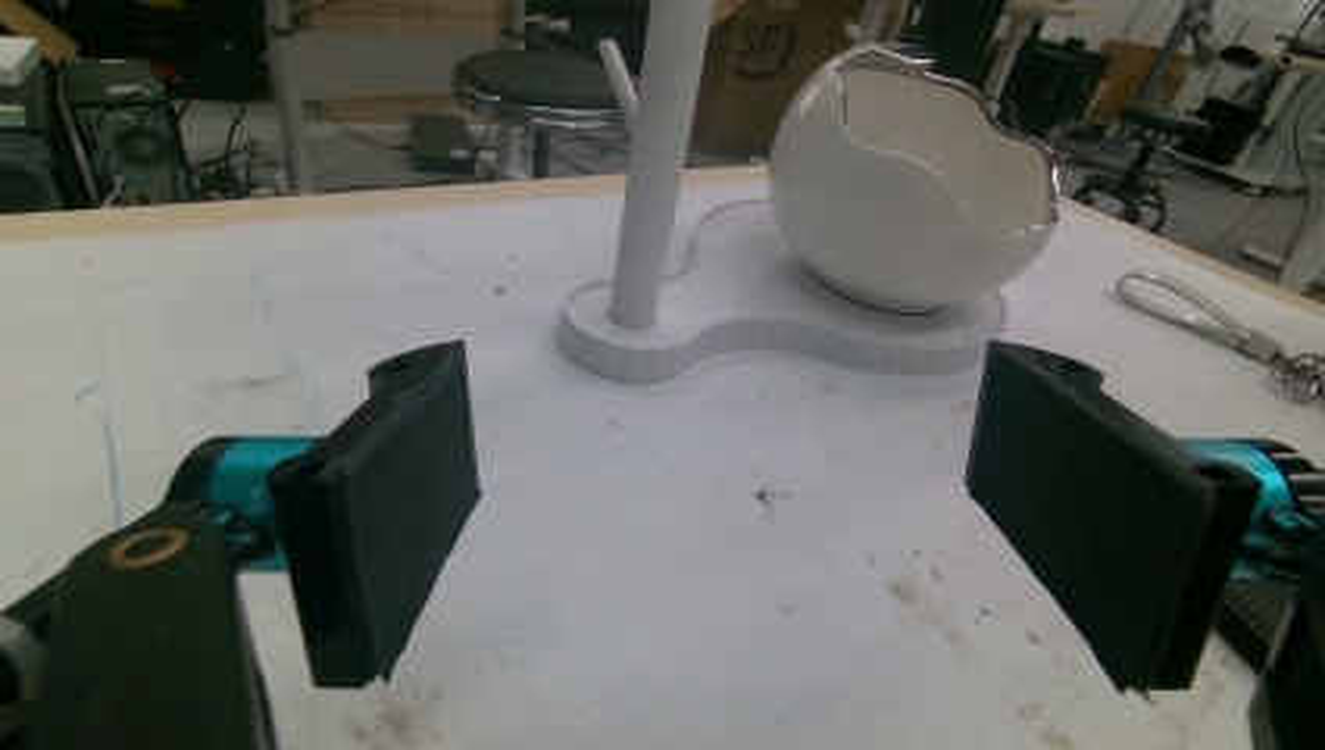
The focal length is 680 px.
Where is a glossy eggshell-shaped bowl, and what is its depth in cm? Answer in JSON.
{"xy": [914, 195], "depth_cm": 26.8}
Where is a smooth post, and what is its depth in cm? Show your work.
Pixel: (651, 220)
Edges: (631, 158), (684, 166)
Size in pixels = √((684 - 631)² + (166 - 158)²) = 54 px
Actual size ≈ 1.9 cm
Depth = focal length × actual size / size in pixels = 680 × 1.9 / 54 = 23.9 cm
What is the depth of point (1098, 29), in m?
3.32
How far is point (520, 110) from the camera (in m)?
1.04
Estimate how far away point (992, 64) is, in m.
2.72
